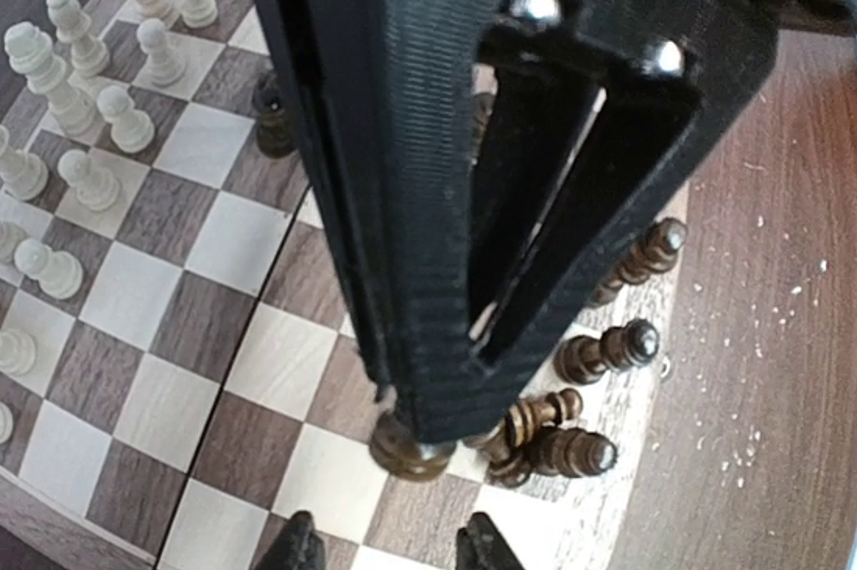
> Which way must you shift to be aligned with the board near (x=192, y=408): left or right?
left
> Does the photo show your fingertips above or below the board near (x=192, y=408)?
below
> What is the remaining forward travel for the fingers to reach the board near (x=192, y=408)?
about 58 mm
